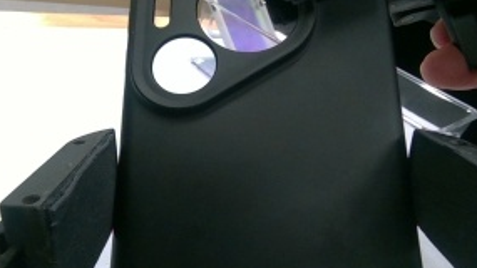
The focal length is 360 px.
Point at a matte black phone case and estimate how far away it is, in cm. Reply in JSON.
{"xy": [265, 258], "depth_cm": 7.8}
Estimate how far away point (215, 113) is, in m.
0.091
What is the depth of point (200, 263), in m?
0.077
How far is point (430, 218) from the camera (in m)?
0.080
